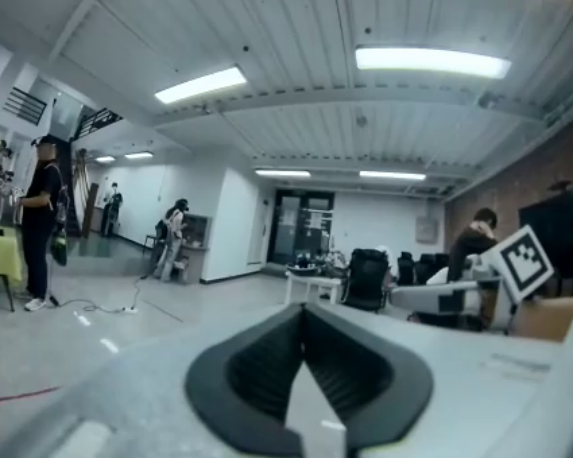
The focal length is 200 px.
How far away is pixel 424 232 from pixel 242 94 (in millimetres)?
5165

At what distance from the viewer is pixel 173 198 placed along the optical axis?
14.432 ft

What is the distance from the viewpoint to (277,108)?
7.648 ft

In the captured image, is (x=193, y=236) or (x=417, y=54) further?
(x=193, y=236)

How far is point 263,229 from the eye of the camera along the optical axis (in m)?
5.576

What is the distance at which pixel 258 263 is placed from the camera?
5.541 m

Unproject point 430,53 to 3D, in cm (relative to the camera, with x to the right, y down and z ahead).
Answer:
(104.7, -124.6, 94.5)

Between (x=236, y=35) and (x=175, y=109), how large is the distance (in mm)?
1999

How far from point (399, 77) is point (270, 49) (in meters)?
1.421

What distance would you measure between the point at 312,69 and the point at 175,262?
12.200 feet

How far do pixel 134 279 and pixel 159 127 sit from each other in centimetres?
275.2

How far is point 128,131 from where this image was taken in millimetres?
3717

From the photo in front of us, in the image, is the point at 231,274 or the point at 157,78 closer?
the point at 157,78

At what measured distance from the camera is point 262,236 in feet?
18.344

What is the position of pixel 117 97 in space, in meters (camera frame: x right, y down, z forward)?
(-2.805, -2.069, 2.368)

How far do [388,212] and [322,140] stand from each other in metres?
2.818

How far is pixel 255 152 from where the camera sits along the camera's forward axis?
434.1 cm

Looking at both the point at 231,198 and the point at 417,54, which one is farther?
the point at 231,198

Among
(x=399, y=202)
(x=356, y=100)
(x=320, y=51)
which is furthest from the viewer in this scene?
(x=399, y=202)

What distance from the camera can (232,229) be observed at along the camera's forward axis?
176.61 inches

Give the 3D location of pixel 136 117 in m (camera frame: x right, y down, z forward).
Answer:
(-2.675, -1.894, 2.808)

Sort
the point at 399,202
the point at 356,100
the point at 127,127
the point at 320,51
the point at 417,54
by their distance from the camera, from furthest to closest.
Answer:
the point at 399,202 > the point at 127,127 > the point at 356,100 > the point at 320,51 > the point at 417,54

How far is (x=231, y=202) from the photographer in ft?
14.268
